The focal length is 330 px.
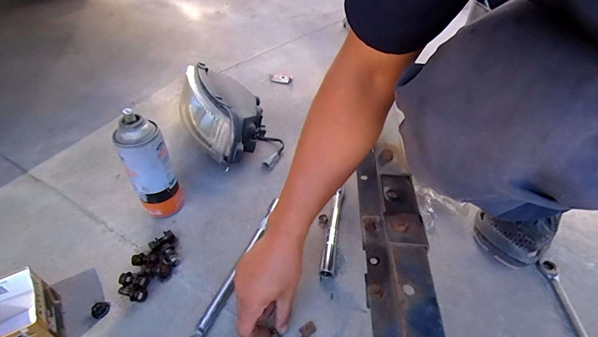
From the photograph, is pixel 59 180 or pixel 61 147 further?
pixel 61 147

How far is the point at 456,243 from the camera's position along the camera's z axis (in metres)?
0.527

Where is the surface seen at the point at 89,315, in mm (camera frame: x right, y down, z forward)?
(-274, 192, 431)

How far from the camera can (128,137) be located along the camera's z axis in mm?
448

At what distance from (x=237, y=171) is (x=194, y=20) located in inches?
32.90

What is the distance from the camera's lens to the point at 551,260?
50.7 centimetres

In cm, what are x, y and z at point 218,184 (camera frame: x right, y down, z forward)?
(-14.9, 2.9, 60.8)

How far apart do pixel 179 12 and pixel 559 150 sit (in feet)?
4.463

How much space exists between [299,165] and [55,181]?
50.0 centimetres

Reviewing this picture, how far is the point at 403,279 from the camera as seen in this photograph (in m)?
0.288

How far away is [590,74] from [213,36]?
1.105 meters

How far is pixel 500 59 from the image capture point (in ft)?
0.617

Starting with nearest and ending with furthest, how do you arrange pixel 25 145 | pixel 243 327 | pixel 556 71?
pixel 556 71 → pixel 243 327 → pixel 25 145

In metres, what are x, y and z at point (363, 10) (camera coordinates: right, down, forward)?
(0.059, -0.143, 0.299)

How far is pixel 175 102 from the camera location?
2.696 feet

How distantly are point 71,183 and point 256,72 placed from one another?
532 mm

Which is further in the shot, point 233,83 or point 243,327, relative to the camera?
point 233,83

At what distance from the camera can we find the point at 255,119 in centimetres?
62.7

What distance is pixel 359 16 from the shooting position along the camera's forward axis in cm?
30.7

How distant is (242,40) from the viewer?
110.0 cm

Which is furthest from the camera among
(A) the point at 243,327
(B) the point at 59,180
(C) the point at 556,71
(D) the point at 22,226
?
(B) the point at 59,180

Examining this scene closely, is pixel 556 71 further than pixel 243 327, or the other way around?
pixel 243 327

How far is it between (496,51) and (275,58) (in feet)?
2.886
